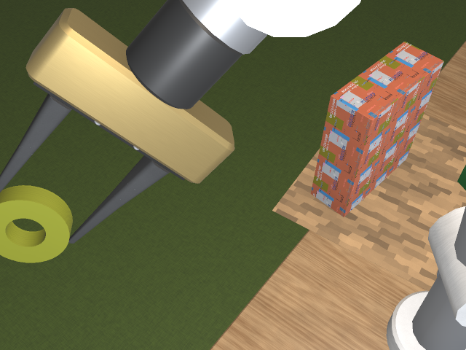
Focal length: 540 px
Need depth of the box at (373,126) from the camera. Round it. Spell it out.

Sixty-eight centimetres.

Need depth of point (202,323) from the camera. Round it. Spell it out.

One hundred forty-one centimetres.

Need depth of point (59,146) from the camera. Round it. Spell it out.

One hundred eighty-one centimetres.

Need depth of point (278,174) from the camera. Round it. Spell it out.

One hundred seventy-five centimetres.

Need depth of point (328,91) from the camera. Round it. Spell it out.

Two hundred three centimetres.

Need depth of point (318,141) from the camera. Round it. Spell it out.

One hundred eighty-five centimetres.

